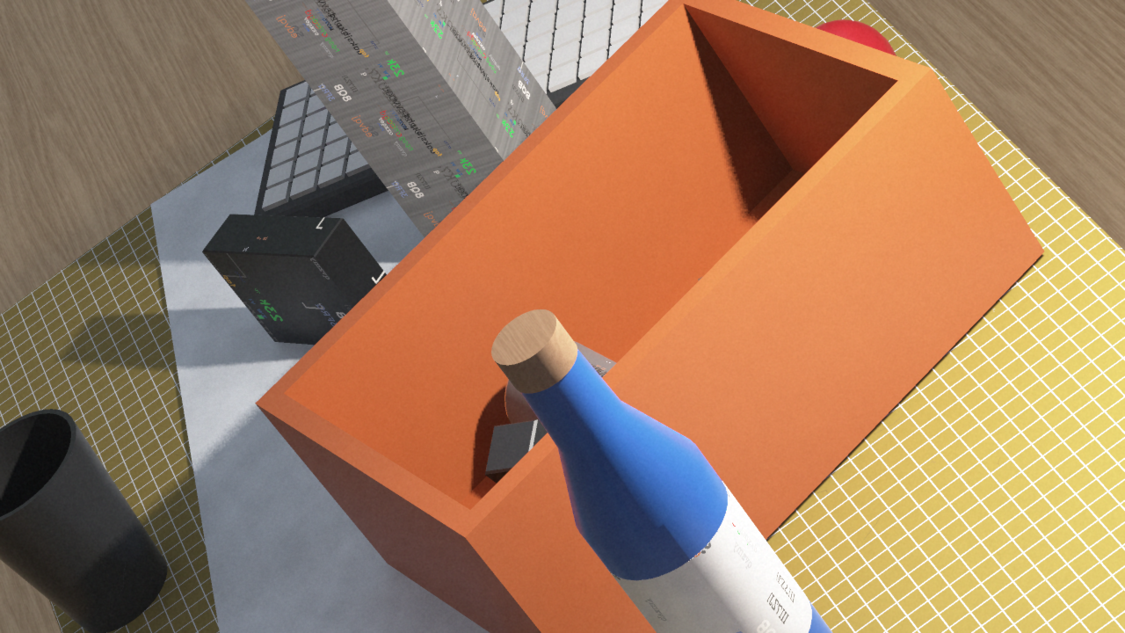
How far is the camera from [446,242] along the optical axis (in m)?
1.699

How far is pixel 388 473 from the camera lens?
1.582 meters

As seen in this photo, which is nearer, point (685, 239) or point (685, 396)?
point (685, 396)

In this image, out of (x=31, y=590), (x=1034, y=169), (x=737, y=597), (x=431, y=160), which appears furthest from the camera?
(x=31, y=590)

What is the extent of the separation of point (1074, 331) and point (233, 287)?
51.9 centimetres

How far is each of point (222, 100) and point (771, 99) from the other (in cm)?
188.4

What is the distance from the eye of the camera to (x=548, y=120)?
1.722 meters

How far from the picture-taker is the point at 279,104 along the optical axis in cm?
210.3

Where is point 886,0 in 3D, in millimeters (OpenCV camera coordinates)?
(282, -275, 3068)

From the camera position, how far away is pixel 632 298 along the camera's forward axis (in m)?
1.766

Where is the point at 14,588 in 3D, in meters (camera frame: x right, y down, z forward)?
(-0.486, 0.241, 3.131)

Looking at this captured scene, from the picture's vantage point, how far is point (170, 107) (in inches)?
142.37

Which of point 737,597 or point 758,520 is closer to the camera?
point 737,597

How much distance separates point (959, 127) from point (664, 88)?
0.193 meters

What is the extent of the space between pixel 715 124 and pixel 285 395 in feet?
0.866

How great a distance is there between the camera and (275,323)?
6.314 feet

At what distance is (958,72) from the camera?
2935 mm

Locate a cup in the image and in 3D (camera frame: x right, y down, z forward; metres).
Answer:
(73, 525), at (-0.248, 0.106, 1.786)
